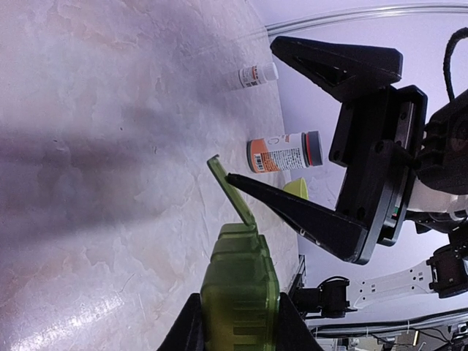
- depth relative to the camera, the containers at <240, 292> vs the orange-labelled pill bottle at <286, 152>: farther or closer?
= closer
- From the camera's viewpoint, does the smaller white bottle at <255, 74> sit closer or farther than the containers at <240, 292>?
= farther
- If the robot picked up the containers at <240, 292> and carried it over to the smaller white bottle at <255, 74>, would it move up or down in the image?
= up
